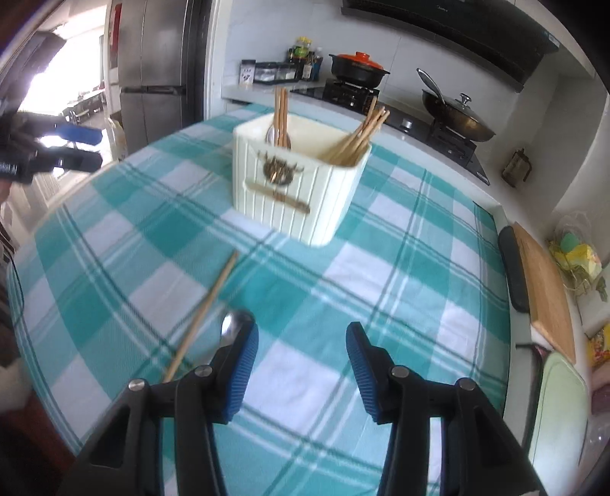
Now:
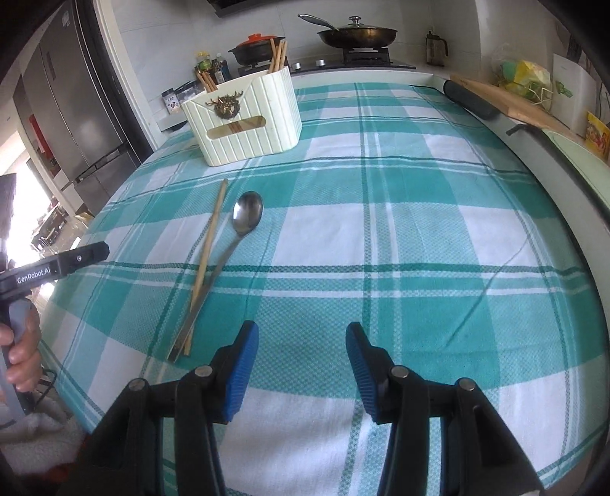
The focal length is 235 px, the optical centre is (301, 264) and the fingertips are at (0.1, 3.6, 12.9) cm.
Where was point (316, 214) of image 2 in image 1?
[296, 364]
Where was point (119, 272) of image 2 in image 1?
[103, 286]
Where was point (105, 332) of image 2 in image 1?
[76, 344]
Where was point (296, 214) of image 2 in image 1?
[279, 353]
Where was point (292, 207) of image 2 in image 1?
[280, 342]
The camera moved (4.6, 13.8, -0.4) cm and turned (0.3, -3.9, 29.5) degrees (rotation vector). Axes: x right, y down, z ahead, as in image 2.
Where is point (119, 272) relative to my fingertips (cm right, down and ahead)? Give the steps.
In image 1: (103, 286)
Lens distortion: too large to triangulate
Estimated depth: about 24.2 cm
Right of the camera: about -24.0 cm
Down from the camera: about 1.1 cm
From the fingertips = (right, down, depth) - fingertips = (-24.0, 1.1, 24.2) - (0.1, 3.6, 12.9) = (-24.1, -2.5, 11.3) cm
Between the fingers? no
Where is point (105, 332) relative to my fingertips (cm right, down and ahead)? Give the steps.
In image 1: (76, 344)
Lens distortion: too large to triangulate
Estimated depth: about 18.7 cm
Right of the camera: about -22.1 cm
Down from the camera: about 7.7 cm
From the fingertips = (right, down, depth) - fingertips = (-22.1, 7.7, 18.7) - (0.1, 3.6, 12.9) = (-22.2, 4.1, 5.8) cm
Between the fingers? no
